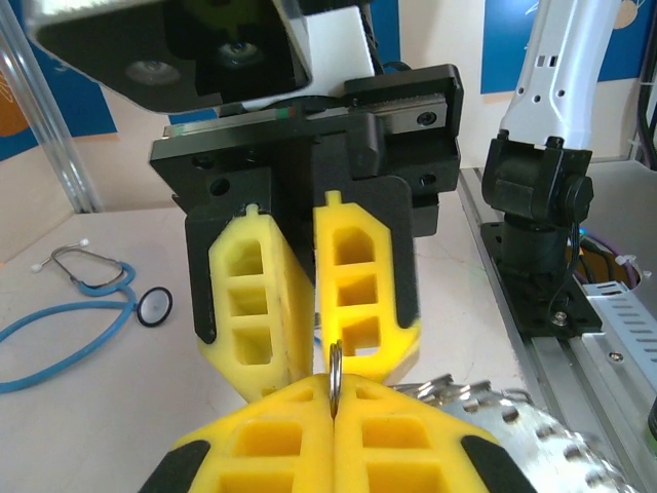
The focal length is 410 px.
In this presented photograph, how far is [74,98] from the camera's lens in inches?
28.69

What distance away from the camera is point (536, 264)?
398 mm

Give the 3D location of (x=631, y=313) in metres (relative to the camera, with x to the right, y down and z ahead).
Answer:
(0.277, 0.062, 0.365)

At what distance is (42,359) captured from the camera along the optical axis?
1.371ft

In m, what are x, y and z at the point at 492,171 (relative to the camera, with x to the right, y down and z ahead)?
(0.153, -0.070, 0.377)

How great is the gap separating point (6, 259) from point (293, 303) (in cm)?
75.9

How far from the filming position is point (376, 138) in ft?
0.362

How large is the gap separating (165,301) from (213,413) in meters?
0.167

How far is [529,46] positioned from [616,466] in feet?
1.066

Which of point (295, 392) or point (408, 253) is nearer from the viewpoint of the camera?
point (295, 392)

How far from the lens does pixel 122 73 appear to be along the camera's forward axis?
0.077m

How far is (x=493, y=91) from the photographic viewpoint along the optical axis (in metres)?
0.636

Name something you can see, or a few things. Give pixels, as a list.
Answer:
- small ring (335,370)

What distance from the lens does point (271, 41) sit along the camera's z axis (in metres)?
0.074

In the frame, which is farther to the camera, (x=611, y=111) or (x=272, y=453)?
(x=611, y=111)

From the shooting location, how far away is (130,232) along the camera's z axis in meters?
0.657

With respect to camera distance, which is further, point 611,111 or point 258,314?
point 611,111

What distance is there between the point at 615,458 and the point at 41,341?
0.541m
